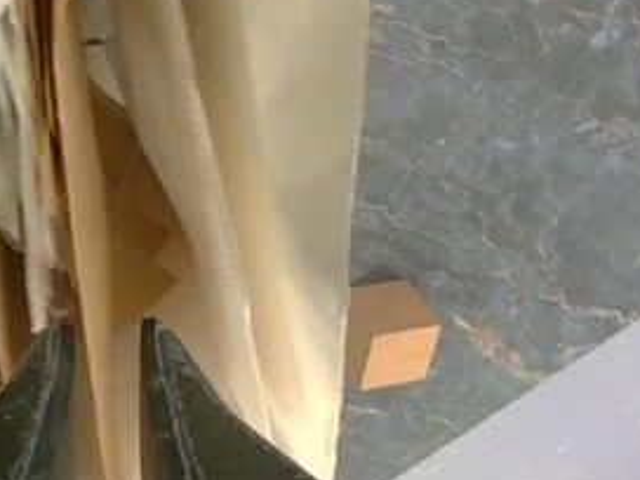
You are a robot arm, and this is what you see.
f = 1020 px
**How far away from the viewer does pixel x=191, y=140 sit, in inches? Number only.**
5.9

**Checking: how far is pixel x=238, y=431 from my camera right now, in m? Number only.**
0.103

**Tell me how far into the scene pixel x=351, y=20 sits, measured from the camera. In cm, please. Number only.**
13.0

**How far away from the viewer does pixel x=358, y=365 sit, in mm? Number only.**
348

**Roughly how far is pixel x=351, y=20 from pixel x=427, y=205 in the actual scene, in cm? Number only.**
22.0

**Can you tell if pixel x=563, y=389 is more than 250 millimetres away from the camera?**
Yes

